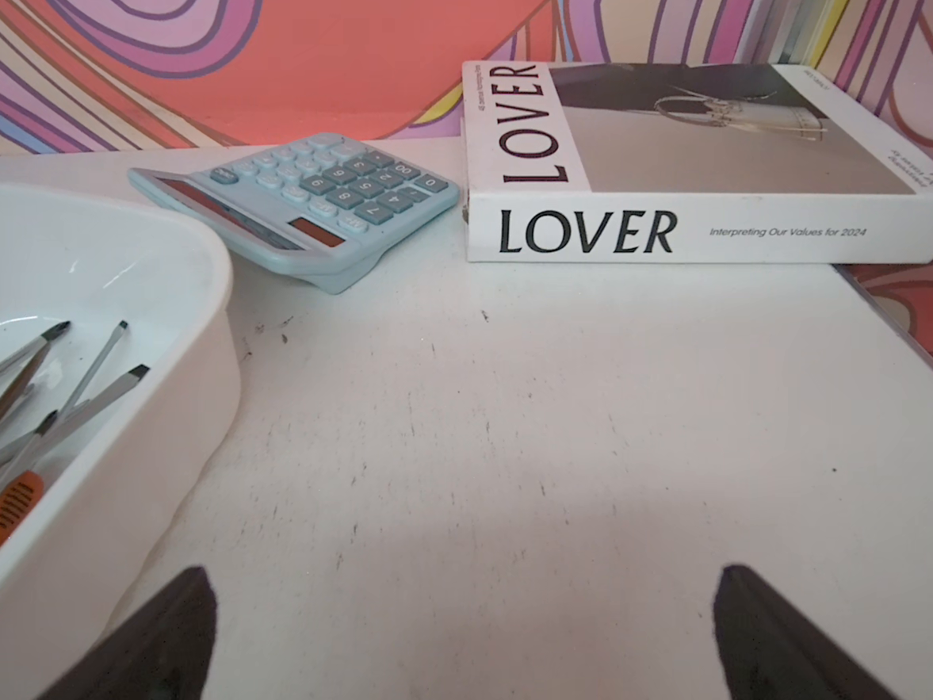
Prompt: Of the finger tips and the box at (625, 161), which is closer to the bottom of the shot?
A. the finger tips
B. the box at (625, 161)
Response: A

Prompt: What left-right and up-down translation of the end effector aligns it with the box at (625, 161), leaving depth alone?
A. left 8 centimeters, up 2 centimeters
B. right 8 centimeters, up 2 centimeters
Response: B

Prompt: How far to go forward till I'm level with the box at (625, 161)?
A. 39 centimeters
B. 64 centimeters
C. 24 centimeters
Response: C

